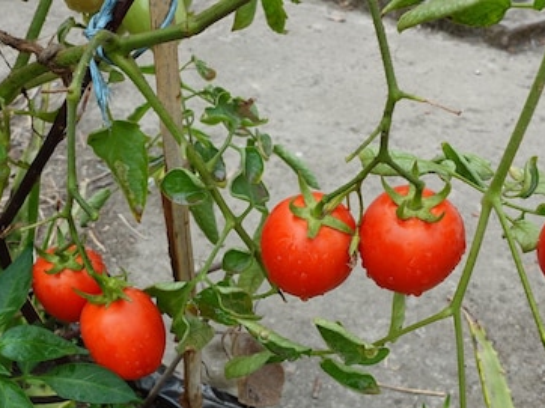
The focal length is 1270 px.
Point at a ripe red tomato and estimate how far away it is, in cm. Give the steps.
Location: (410, 246)
Endpoints: (360, 243), (464, 247)
Span in the image = sqrt((464 - 360)^2 + (247 - 243)^2) = 104 px
True span: about 4.5 cm
Distance from the camera = focal length * true span / span in the image = 1270 * 4.5 / 104 = 55.0 cm
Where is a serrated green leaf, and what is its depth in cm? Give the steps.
Location: (125, 160)
Endpoints: (112, 122), (142, 216)
Span in the image = sqrt((142 - 112)^2 + (216 - 122)^2) = 99 px
True span: about 4.6 cm
Distance from the camera = focal length * true span / span in the image = 1270 * 4.6 / 99 = 59.0 cm
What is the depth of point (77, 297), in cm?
66.8
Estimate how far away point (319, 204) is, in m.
0.552
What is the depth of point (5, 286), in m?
0.669
